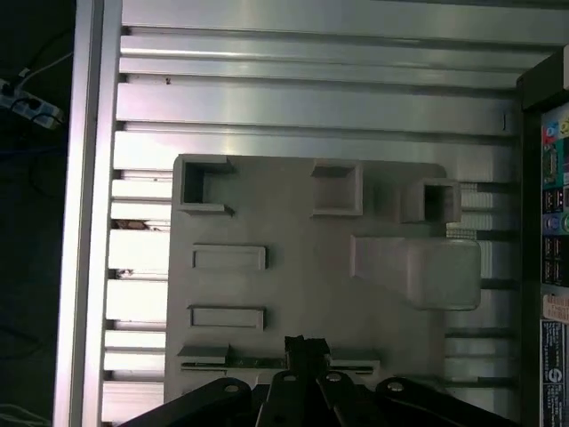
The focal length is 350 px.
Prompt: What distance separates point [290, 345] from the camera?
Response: 0.15 meters.

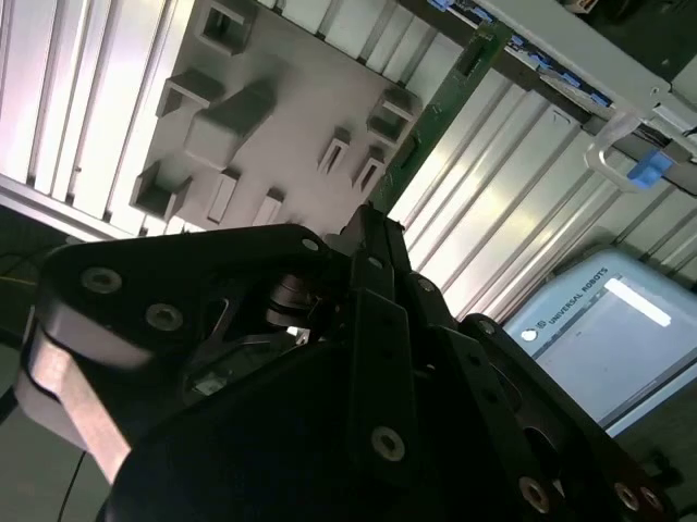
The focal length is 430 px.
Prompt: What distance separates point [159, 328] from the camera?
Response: 0.07 meters.

